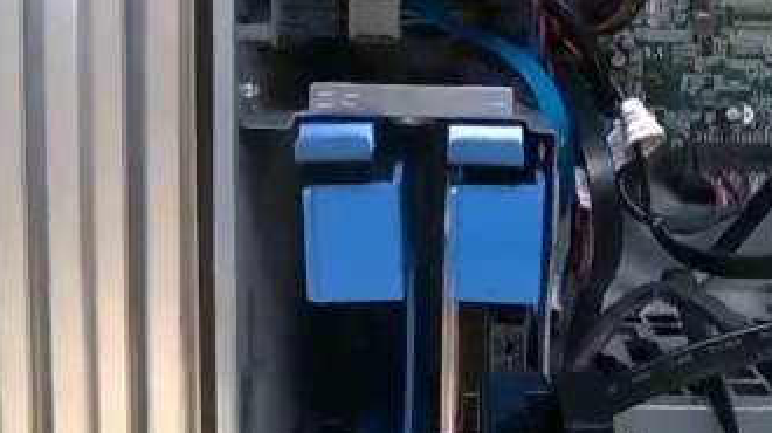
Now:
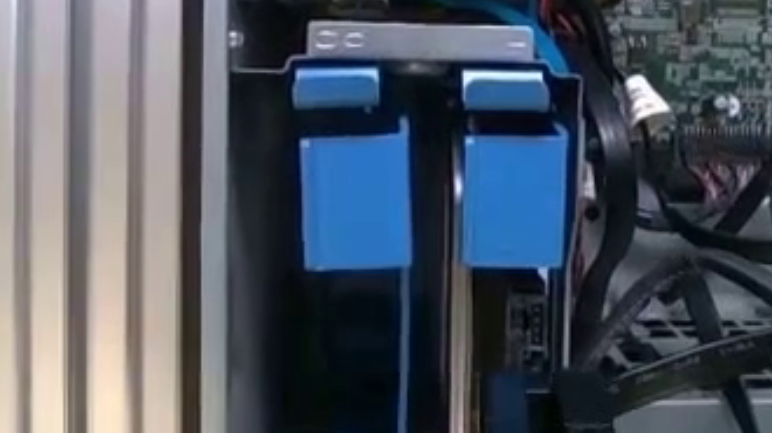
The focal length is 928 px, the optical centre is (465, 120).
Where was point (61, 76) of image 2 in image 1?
[118, 81]
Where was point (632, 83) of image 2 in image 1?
[628, 106]
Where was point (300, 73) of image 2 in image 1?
[303, 129]
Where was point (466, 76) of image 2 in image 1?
[452, 131]
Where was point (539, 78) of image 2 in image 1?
[517, 134]
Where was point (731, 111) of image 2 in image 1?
[744, 119]
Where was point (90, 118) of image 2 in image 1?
[144, 119]
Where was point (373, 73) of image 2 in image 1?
[367, 130]
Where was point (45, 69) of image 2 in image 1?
[103, 74]
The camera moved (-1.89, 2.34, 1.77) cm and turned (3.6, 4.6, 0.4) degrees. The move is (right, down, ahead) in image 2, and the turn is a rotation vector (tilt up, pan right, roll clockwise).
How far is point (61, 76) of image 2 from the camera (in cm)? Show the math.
Same point in image 1: (118, 81)
Lens distortion: small
With the camera's turn undone = (118, 81) rotated by (-3.6, -4.6, -0.4) degrees = (30, 142)
Shift in y = 142 - 76 = 66 px
Pixels from centre = 142 - 120 = 22 px
Depth = (focal length * move down - pixels from centre * move ahead) / shift = (928 * 2.34 - 22 * 1.77) / 66 = (2171.52 - 38.94) / 66 = 2132.58 / 66 = 32.3 cm
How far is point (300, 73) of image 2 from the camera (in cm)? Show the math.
Same point in image 1: (303, 129)
Lens distortion: small
With the camera's turn undone = (303, 129) rotated by (-3.6, -4.6, -0.4) degrees = (225, 190)
Shift in y = 190 - 73 = 117 px
Pixels from centre = 190 - 120 = 70 px
Depth = (focal length * move down - pixels from centre * move ahead) / shift = (928 * 2.34 - 70 * 1.77) / 117 = (2171.52 - 123.9) / 117 = 2047.62 / 117 = 17.5 cm
